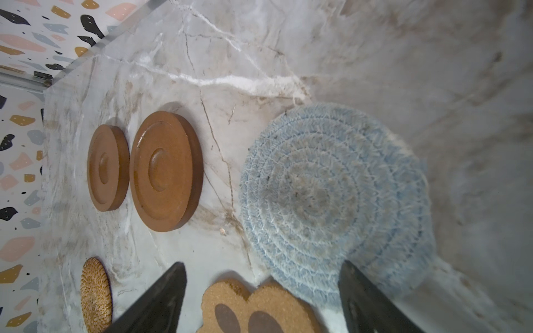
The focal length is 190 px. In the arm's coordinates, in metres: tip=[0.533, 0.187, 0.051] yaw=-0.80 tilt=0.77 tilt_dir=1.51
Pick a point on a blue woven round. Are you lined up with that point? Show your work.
Blue woven round: pixel (334, 198)
Where the gripper would land if lowered straight down: (284, 256)
Gap right in the picture ≈ 0.031 m
Gap up in the picture ≈ 0.034 m
Picture right, in the arm's axes = (cos(yaw), sin(yaw)) = (cos(-0.80), sin(-0.80)) = (0.697, -0.717)
Picture up, in the arm's axes = (-sin(yaw), cos(yaw)) = (0.717, 0.697)
Move = gap right × picture right + gap up × picture up = 0.031 × (0.697, -0.717) + 0.034 × (0.717, 0.697) = (0.046, 0.001) m
Target = tip + move = (0.533, 0.187) + (0.046, 0.001) = (0.579, 0.188) m
Distance to move = √(0.046² + 0.001²) = 0.046 m
Lined up (within 0.02 m)? 0.046 ≥ 0.02, so no
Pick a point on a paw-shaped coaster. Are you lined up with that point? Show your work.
Paw-shaped coaster: pixel (269, 311)
Where the gripper would land if lowered straight down: (284, 256)
Gap right in the picture ≈ -0.011 m
Gap up in the picture ≈ -0.034 m
Picture right, in the arm's axes = (cos(yaw), sin(yaw)) = (cos(-0.80), sin(-0.80)) = (0.697, -0.717)
Picture up, in the arm's axes = (-sin(yaw), cos(yaw)) = (0.717, 0.697)
Move = gap right × picture right + gap up × picture up = -0.011 × (0.697, -0.717) + (-0.034) × (0.717, 0.697) = (-0.032, -0.016) m
Target = tip + move = (0.533, 0.187) + (-0.032, -0.016) = (0.501, 0.171) m
Distance to move = √((-0.032)² + (-0.016)²) = 0.036 m
Lined up (within 0.02 m)? 0.036 ≥ 0.02, so no
